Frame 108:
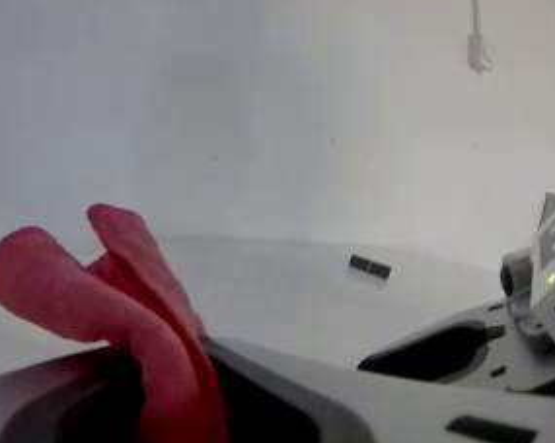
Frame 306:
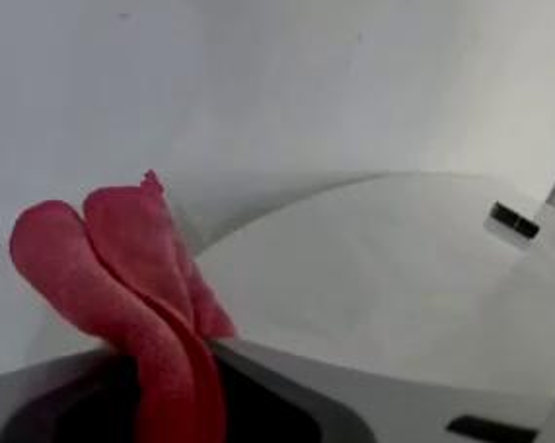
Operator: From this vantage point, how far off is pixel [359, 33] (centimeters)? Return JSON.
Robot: {"answer_cm": 24.1}
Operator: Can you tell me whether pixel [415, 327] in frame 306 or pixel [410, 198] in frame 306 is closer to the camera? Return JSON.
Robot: {"answer": "pixel [415, 327] in frame 306"}
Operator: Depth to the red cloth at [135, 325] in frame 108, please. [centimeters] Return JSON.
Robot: {"answer_cm": 8.2}
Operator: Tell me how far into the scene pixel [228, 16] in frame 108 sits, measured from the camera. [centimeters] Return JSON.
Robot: {"answer_cm": 41.7}
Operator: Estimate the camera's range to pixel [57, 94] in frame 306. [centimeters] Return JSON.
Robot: {"answer_cm": 13.5}
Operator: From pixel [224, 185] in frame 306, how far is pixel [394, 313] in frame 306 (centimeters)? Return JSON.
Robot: {"answer_cm": 16.1}
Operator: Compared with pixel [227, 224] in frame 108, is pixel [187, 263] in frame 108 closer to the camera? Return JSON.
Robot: {"answer": true}
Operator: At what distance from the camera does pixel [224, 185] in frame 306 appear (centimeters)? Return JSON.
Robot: {"answer_cm": 25.2}
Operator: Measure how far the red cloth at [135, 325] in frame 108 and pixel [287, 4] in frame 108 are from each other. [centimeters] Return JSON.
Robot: {"answer_cm": 56.8}
